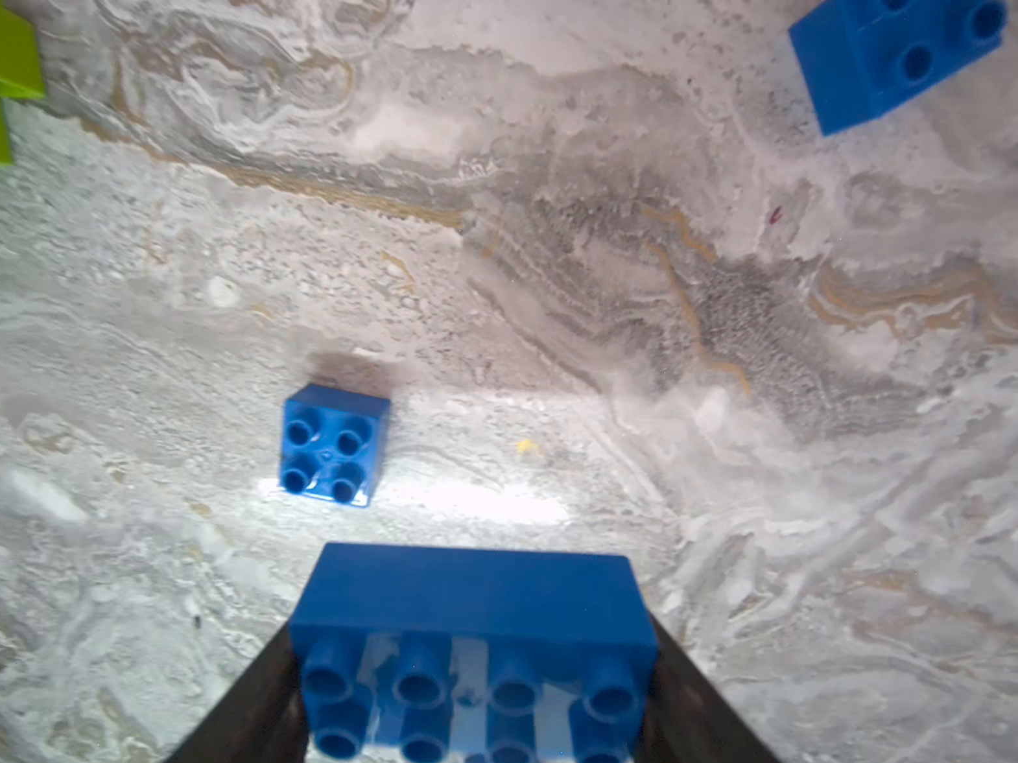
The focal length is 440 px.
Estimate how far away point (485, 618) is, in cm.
7.7
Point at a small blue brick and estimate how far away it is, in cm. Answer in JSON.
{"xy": [335, 425], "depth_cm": 14.2}
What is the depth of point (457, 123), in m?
0.14
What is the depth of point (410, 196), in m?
0.14
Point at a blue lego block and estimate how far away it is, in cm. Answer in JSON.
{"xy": [486, 655], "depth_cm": 7.5}
